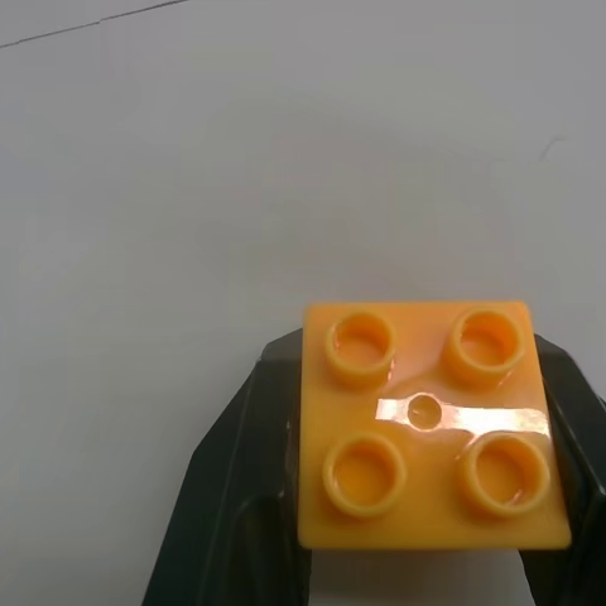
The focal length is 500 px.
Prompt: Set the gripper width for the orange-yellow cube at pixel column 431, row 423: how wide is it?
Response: It measures about 0.034 metres.

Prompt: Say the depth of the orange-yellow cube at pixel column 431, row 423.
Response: Somewhere near 0.068 metres.

